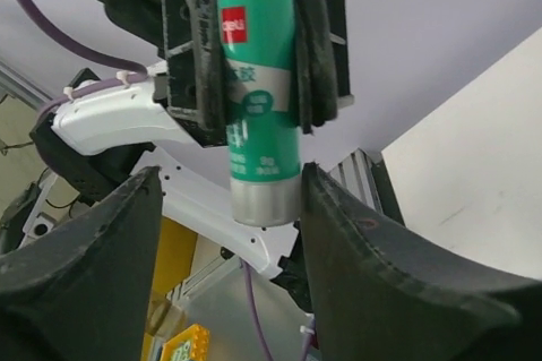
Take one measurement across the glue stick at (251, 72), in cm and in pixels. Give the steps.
Physical span ≈ 1.6 cm
Edges: (228, 74), (293, 69)
Span in pixels = √((293 - 228)² + (74 - 69)²) = 65 px
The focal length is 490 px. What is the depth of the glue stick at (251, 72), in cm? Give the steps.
Distance = focal length × physical span / span in pixels = 490 × 1.6 / 65 = 12.1 cm
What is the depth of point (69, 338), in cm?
6.5
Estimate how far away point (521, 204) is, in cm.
52.0
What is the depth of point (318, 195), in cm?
11.7
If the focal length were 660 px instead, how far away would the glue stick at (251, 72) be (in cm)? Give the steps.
Distance = focal length × physical span / span in pixels = 660 × 1.6 / 65 = 16.2 cm
